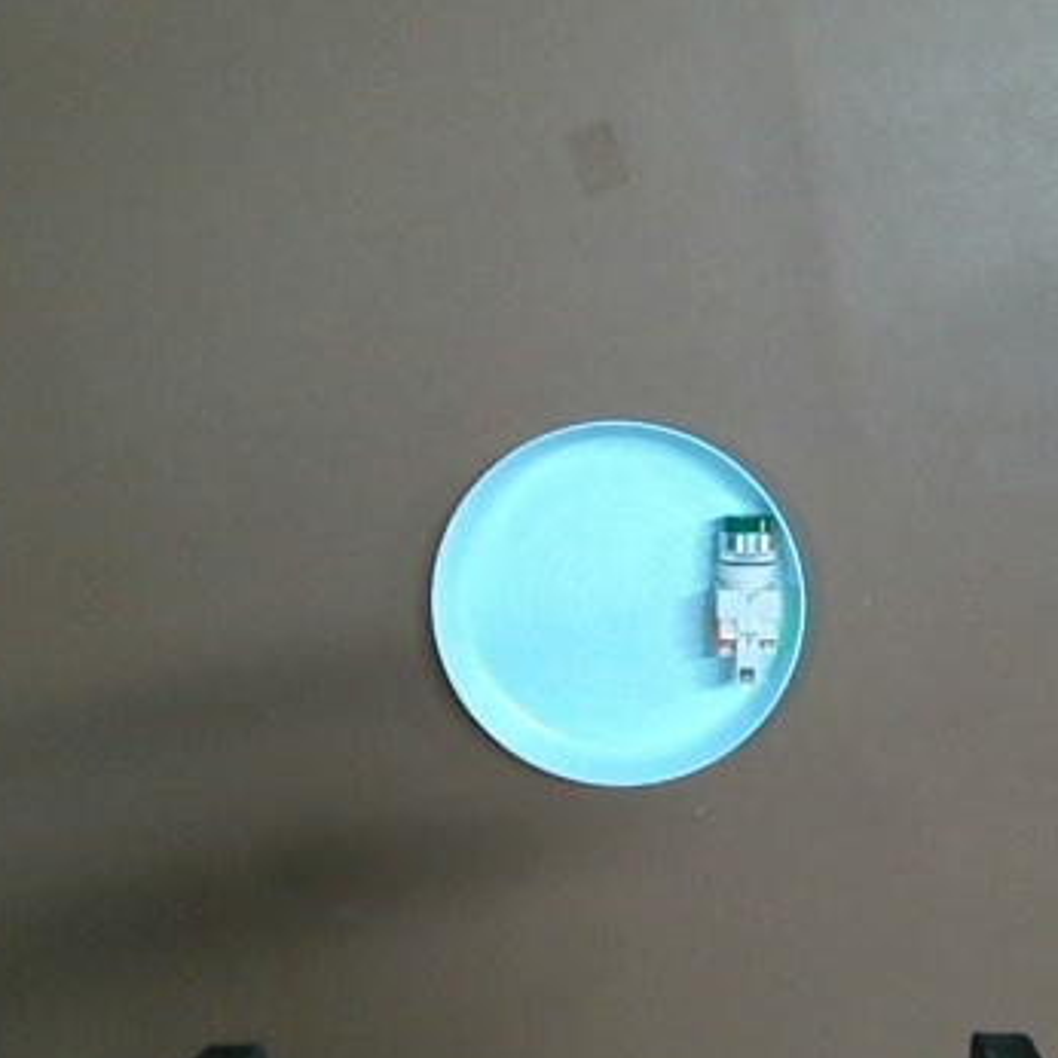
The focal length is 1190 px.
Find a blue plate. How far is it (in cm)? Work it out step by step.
Position in the image: (570, 640)
Opposite edges: (429, 605), (805, 605)
Size in the image = 805 - 429 = 376 px
Actual size ≈ 18.8 cm
Depth = focal length · actual size / size in the image = 1190 · 18.8 / 376 = 59.5 cm
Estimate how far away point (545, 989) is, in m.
0.650
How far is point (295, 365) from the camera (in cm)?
57.6
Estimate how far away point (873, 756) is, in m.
0.623
